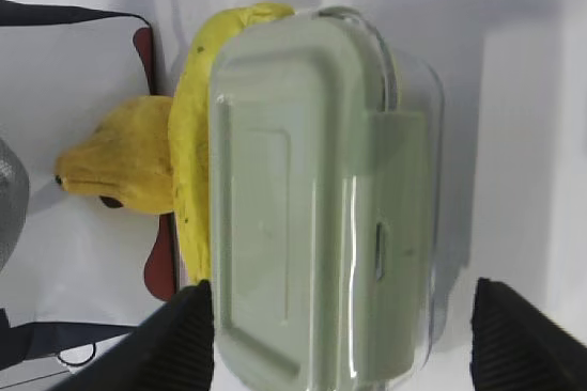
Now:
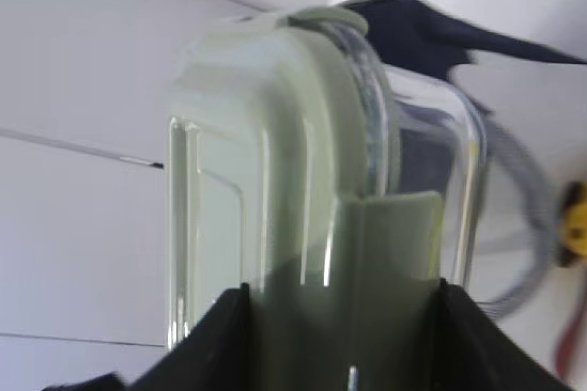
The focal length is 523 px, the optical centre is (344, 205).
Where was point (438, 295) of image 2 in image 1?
on the gripper
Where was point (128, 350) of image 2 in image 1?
out of view
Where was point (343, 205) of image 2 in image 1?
moved
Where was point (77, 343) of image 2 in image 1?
out of view
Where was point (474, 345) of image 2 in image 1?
on the gripper
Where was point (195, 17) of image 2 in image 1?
out of view
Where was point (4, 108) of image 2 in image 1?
out of view
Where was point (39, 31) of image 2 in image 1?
out of view
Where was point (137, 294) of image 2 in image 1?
out of view
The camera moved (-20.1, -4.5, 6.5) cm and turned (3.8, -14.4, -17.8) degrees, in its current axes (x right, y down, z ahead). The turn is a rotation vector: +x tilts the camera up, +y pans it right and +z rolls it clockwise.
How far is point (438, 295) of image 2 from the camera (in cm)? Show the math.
Match in image 1: it moves with the camera, so can't triangulate
Depth ≈ 10.8 cm
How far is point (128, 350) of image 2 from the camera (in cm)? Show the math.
Match in image 1: out of view, so can't triangulate
Depth ≈ 116.4 cm
